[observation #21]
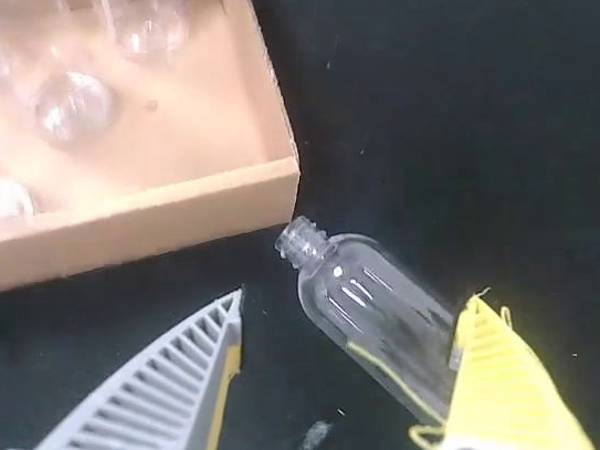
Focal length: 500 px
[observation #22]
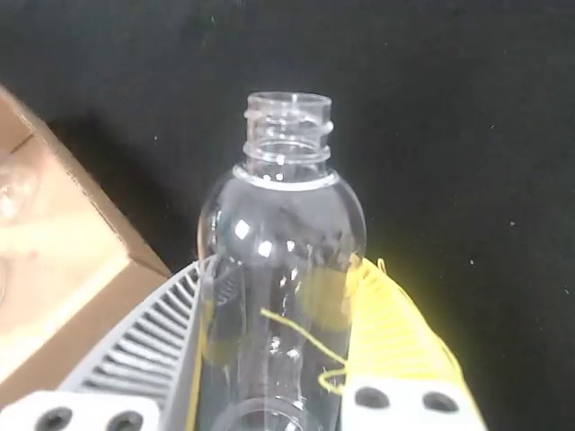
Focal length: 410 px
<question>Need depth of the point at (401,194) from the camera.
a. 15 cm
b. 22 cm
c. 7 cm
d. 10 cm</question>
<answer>b.</answer>
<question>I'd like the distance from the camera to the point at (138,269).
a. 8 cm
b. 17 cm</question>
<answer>b.</answer>
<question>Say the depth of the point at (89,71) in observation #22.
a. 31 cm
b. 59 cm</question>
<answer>a.</answer>
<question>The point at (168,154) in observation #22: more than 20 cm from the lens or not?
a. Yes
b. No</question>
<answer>a.</answer>
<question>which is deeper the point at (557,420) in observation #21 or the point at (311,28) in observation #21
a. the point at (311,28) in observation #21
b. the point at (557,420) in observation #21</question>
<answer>a.</answer>
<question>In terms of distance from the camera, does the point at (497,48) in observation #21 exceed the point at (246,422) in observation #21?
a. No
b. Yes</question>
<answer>b.</answer>
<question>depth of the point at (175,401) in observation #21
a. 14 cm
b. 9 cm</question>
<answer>b.</answer>
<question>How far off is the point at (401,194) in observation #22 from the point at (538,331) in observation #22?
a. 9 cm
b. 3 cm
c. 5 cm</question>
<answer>a.</answer>
